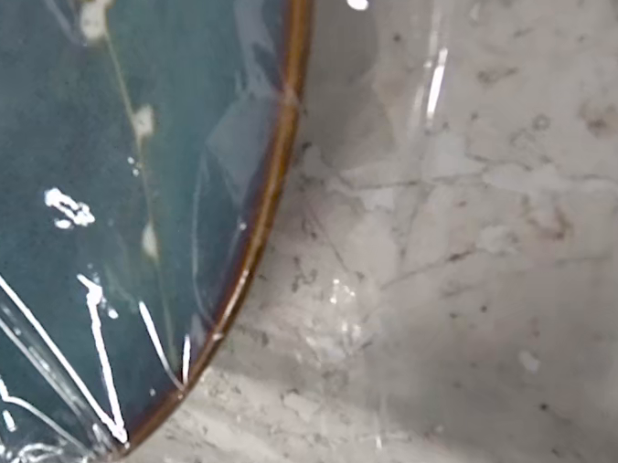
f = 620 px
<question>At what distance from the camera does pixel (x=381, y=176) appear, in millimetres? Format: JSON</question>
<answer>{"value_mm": 113}</answer>
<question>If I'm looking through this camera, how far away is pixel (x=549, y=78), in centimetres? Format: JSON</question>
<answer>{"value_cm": 10.2}</answer>
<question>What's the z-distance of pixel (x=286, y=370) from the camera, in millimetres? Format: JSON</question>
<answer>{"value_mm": 129}</answer>
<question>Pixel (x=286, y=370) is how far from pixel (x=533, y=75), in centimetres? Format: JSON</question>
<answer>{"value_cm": 6.9}</answer>
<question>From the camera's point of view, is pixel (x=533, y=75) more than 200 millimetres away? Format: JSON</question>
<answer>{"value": false}</answer>
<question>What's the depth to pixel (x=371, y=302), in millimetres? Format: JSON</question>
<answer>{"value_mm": 120}</answer>
